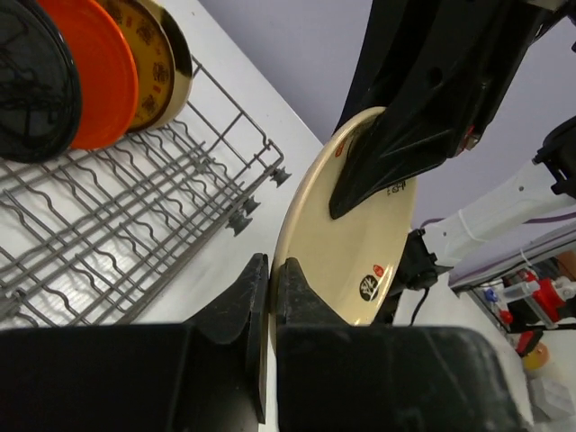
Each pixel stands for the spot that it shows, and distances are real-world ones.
Determine the distance from the spot at pixel 236,275 to the spot at pixel 332,287. No need to be exact. Don't use digits. twenty-six centimetres
Say the depth of the spot at pixel 457,67. No need to be exact. Don't use digits. fifteen centimetres
Depth estimate for the spot at pixel 526,261, please. No need to be exact. Don't use digits. eighty-one centimetres
depth from camera for the spot at pixel 76,109
No need to be exact. Don't use digits. twenty-nine centimetres
Quick sanity check: the spot at pixel 332,287 more than 50 centimetres out from the camera? no
